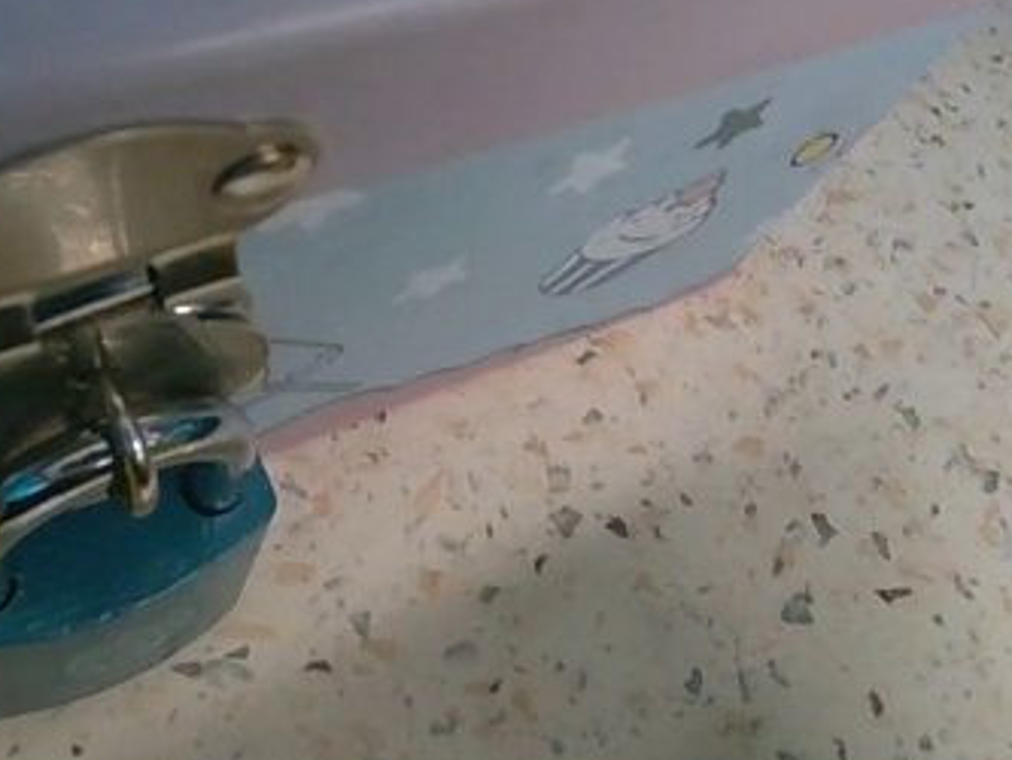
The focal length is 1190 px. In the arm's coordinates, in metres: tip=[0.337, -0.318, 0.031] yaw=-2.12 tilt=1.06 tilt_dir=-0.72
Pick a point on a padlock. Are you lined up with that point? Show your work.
Padlock: pixel (74, 436)
Spot straight below the gripper: (441, 700)
Offset right in the picture: about -0.035 m
Offset up in the picture: about 0.007 m
Picture right, in the arm's axes = (cos(yaw), sin(yaw)) = (cos(-2.12), sin(-2.12)) = (-0.522, -0.853)
Picture up, in the arm's axes = (-sin(yaw), cos(yaw)) = (0.853, -0.522)
Move = offset right * picture right + offset up * picture up = -0.035 * (-0.522, -0.853) + 0.007 * (0.853, -0.522) = (0.024, 0.026) m
Goal = tip + move = (0.337, -0.318) + (0.024, 0.026) = (0.361, -0.292) m
Distance to move = sqrt(0.024^2 + 0.026^2) = 0.035 m
Lined up (within 0.02 m)? 0.035 >= 0.02, so no
